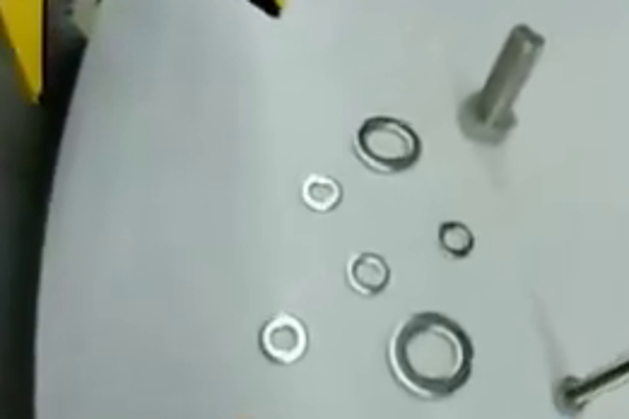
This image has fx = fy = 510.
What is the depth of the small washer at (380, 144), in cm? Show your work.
Physical size ~ 3.4 cm
Edge pixels: (355, 144), (420, 144)
Apparent size = 420 - 355 = 65 px
Distance from the camera = focal length * physical size / apparent size = 510 * 3.4 / 65 = 26.7 cm
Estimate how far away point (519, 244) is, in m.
0.243
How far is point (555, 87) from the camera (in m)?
0.321
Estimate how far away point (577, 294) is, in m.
0.234
